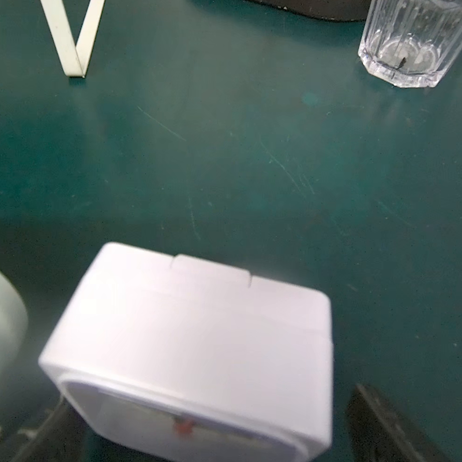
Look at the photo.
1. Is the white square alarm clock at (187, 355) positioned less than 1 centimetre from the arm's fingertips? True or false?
false
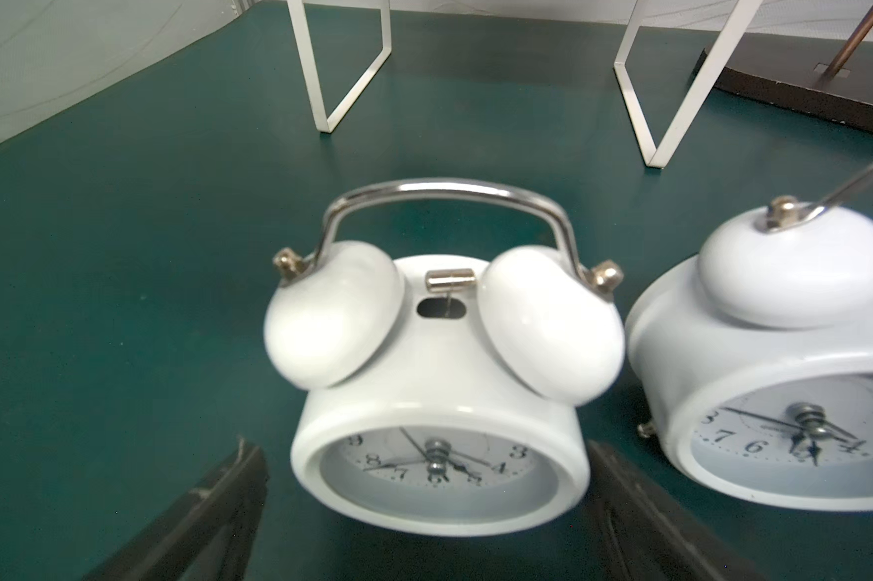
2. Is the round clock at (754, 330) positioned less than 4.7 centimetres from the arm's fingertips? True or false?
false
